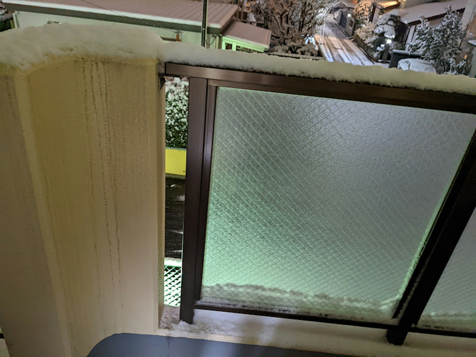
In camera coordinates, the vertical metal pole at (x=193, y=193) has a depth of four feet.
Physically, the vertical metal pole at (x=193, y=193) is about three feet in length.
